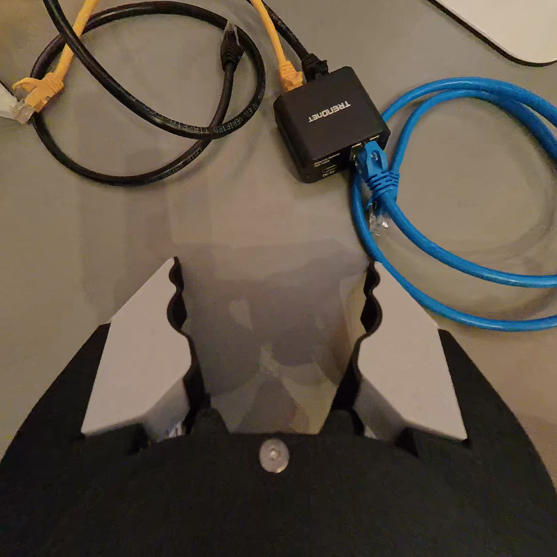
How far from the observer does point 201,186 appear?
0.16 meters

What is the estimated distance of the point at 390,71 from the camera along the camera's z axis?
186 mm

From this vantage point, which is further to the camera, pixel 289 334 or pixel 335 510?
pixel 289 334

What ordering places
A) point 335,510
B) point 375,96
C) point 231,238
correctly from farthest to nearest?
point 375,96 → point 231,238 → point 335,510

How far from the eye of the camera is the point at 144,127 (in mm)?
170

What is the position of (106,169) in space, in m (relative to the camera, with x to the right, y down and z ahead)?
(-0.111, -0.070, 0.161)

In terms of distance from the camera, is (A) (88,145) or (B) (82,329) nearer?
(B) (82,329)

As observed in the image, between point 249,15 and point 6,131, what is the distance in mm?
192

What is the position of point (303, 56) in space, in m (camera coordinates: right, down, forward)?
(0.016, -0.147, 0.171)

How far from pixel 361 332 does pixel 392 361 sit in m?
0.07

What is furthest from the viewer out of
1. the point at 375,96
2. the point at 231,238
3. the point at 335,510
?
the point at 375,96

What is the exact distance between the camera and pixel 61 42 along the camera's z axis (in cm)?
17.9

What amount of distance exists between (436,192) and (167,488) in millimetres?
193

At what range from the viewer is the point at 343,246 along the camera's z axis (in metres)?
0.15

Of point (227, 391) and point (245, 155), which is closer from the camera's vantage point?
point (227, 391)

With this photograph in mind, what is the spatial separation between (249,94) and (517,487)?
0.22 m

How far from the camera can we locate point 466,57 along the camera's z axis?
0.625 feet

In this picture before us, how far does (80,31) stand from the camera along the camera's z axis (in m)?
0.17

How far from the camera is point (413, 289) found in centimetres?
14.0

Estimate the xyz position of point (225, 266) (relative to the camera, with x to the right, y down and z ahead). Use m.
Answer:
(-0.032, -0.007, 0.149)

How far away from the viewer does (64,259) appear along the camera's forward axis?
0.15 meters

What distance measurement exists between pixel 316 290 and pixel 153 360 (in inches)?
3.79

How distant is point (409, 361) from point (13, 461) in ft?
0.32
